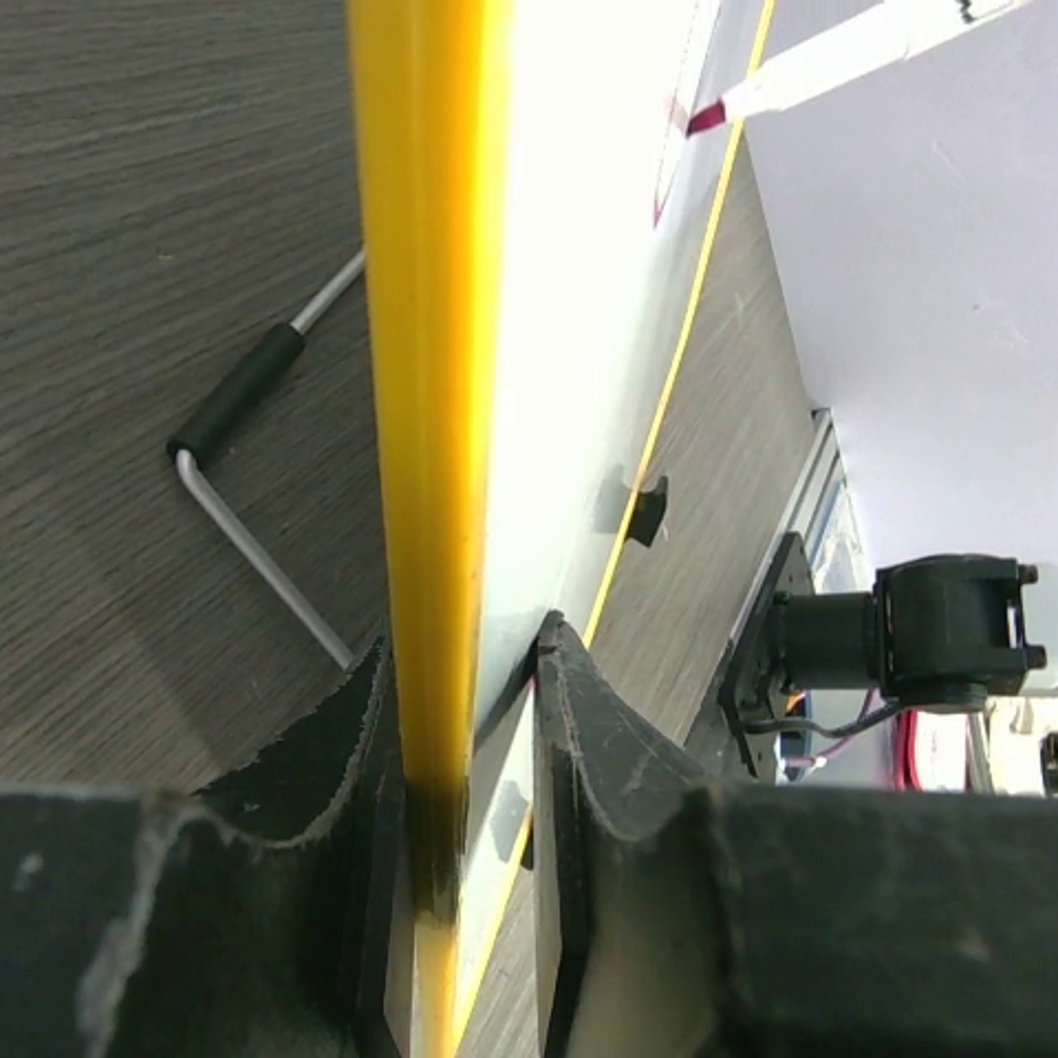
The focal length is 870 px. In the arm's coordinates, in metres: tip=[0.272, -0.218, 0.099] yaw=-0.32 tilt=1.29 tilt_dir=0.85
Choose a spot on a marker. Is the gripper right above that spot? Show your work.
Marker: pixel (895, 31)
Where the gripper would land: (162, 660)
Offset right in the picture ~ 0.015 m
Offset up in the picture ~ 0.095 m
Picture right, in the arm's axes = (cos(yaw), sin(yaw)) = (cos(-0.32), sin(-0.32)) = (0.949, -0.315)
Picture up, in the arm's axes = (-sin(yaw), cos(yaw)) = (0.315, 0.949)
Move = offset right * picture right + offset up * picture up = 0.015 * (0.949, -0.315) + 0.095 * (0.315, 0.949) = (0.044, 0.085) m
New position = tip + move = (0.272, -0.218) + (0.044, 0.085) = (0.316, -0.133) m
Length of the move = sqrt(0.044**2 + 0.085**2) = 0.096 m
Lined up (within 0.02 m)? 0.096 >= 0.02, so no
